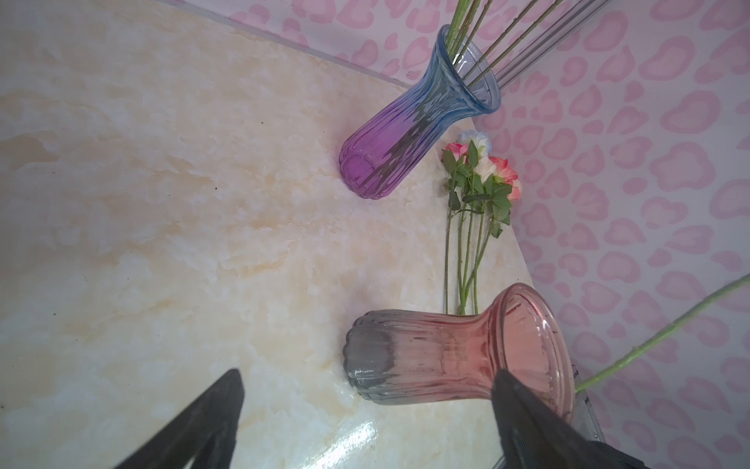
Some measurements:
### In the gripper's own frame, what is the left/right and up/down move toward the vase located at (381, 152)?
right by 1.1 in, up by 0.7 in

